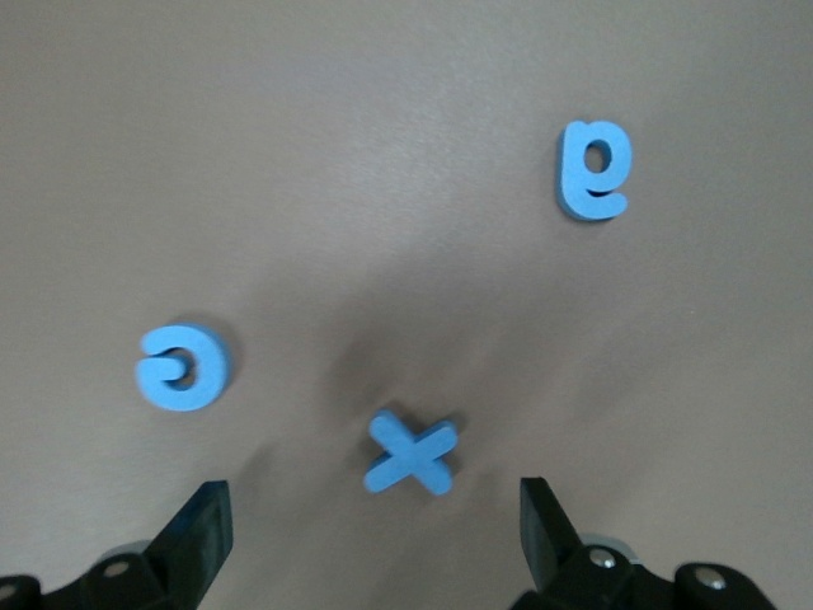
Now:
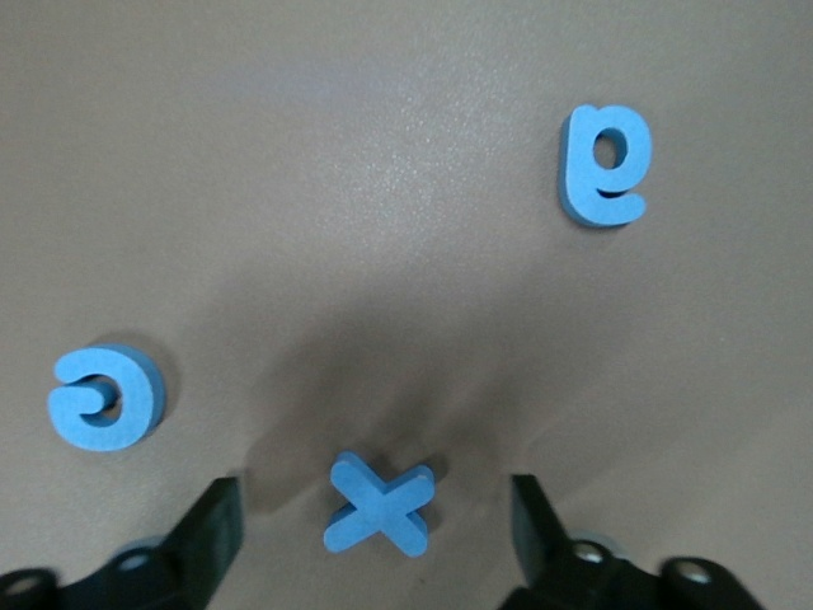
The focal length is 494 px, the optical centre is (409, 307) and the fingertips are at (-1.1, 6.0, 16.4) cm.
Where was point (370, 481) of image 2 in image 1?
[403, 433]
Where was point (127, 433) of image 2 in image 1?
[201, 396]
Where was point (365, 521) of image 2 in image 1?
[399, 466]
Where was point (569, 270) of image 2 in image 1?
[566, 256]
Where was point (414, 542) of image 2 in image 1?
[440, 482]
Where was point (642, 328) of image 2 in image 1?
[626, 304]
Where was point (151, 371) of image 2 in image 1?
[222, 345]
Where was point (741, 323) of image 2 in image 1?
[707, 298]
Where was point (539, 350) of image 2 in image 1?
[541, 322]
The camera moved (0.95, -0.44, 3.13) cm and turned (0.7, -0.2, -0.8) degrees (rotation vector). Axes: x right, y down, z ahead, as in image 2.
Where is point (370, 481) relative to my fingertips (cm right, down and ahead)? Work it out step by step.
Same point in image 1: (403, 433)
Lens distortion: small
Without the rotation = (403, 433) rotated by (-0.7, 0.2, 0.8) degrees = (403, 439)
Parallax in y = 439 - 481 = -42 px
Pixels from centre = 439 - 307 = 132 px
Depth = (focal length * move down - pixels from centre * move ahead) / parallax = (494 * (-0.44) - 132 * 3.13) / (-42) = (-217.36 - 413.16) / (-42) = -630.52 / (-42) = 15.0 cm
Right of the camera = (x - centre x) * depth / focal length = (370 - 409) * 15.0 / 494 = -1.2 cm
Down from the camera = (y - centre y) * depth / focal length = (481 - 307) * 15.0 / 494 = 5.3 cm
Offset = (right, down, depth) - fingertips = (-1.2, 5.3, 15.0) - (-1.1, 6.0, 16.4) = (-0.1, -0.7, -1.4) cm
Is that point where the fingertips would close? yes
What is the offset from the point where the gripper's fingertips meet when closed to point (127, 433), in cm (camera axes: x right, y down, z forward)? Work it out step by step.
Same point in image 1: (201, 396)
Lens distortion: small
Without the rotation = (201, 396) rotated by (-0.7, 0.2, 0.8) degrees = (201, 399)
Parallax in x = 201 - 127 = 74 px
Pixels from centre = 201 - 409 = -208 px
Depth = (focal length * move right - pixels from centre * move ahead) / parallax = (494 * 0.95 - (-208) * 3.13) / 74 = (469.3 - (-651.04)) / 74 = 1120.34 / 74 = 15.1 cm
Right of the camera = (x - centre x) * depth / focal length = (127 - 409) * 15.1 / 494 = -8.6 cm
Down from the camera = (y - centre y) * depth / focal length = (433 - 307) * 15.1 / 494 = 3.9 cm
Offset = (right, down, depth) - fingertips = (-8.6, 3.9, 15.1) - (-1.1, 6.0, 16.4) = (-7.5, -2.1, -1.3) cm
Is that point where the fingertips would close? no
